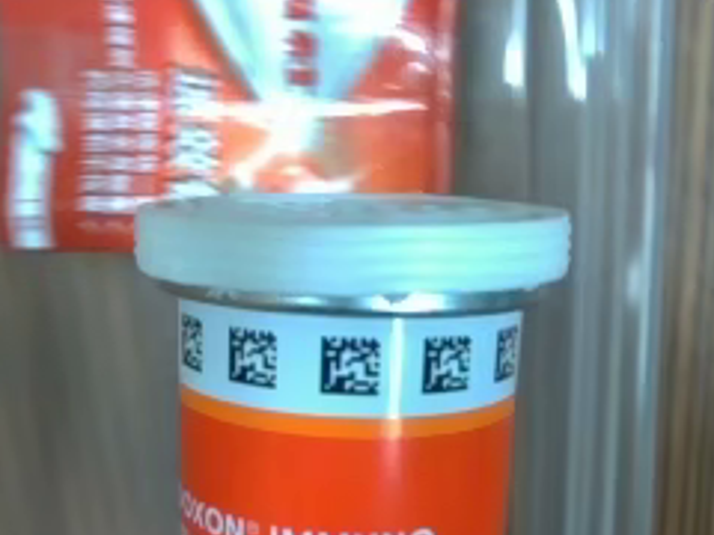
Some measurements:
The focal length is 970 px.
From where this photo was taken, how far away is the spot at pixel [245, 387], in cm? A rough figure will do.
7 cm
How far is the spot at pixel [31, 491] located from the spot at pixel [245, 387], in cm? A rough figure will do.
18 cm
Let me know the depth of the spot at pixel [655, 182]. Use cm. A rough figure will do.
20 cm
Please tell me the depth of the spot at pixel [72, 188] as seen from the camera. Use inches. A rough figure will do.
7 in
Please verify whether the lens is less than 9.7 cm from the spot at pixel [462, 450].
yes
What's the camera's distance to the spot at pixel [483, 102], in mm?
206 mm
